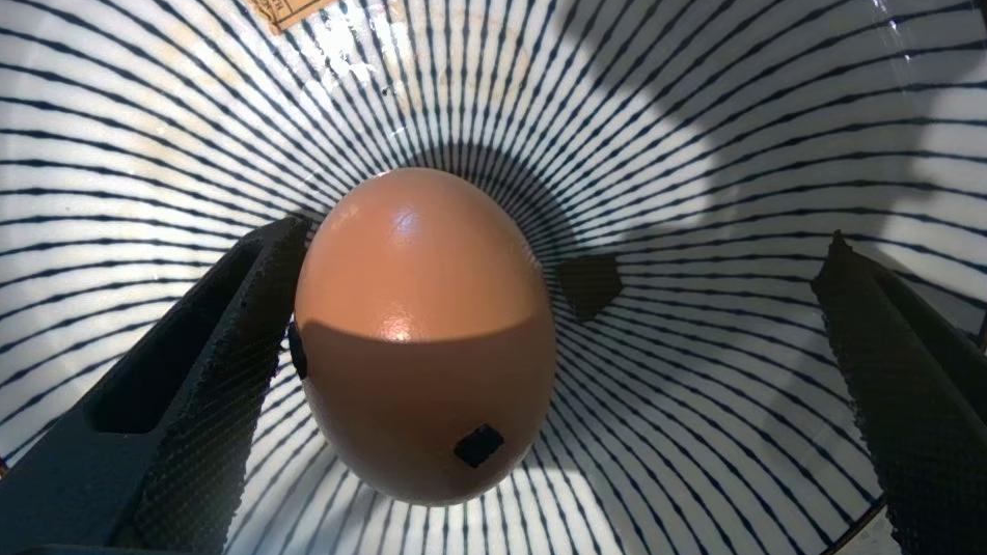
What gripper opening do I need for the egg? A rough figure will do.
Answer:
38 mm
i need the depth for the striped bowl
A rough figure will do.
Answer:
117 mm
